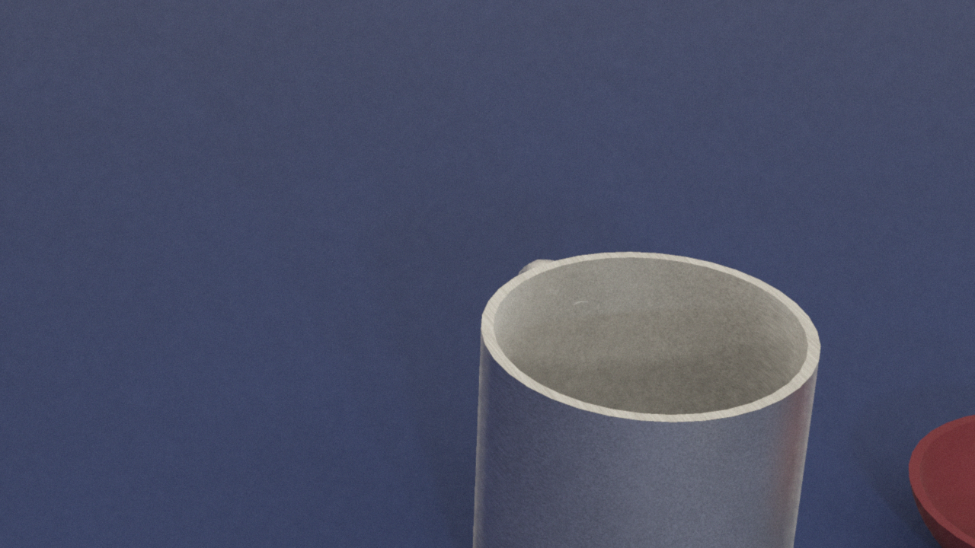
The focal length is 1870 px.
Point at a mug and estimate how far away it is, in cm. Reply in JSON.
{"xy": [647, 364], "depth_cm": 50.9}
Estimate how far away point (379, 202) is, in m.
0.71
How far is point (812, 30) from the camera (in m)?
0.89
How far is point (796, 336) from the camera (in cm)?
47.0
